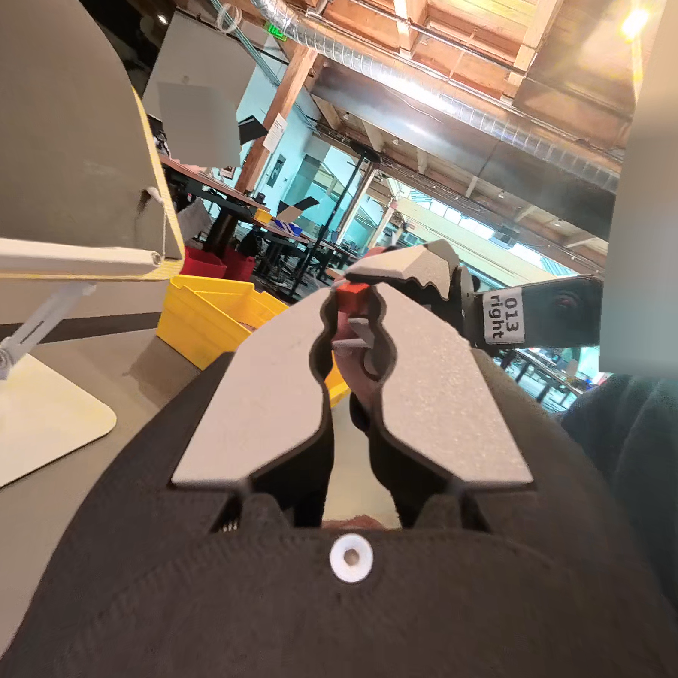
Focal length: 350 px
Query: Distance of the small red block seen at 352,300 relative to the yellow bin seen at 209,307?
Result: 0.416m.
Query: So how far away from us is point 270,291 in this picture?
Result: 4.157m.
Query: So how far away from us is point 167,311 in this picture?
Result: 0.538m.
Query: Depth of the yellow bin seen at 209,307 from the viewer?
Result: 0.501m.
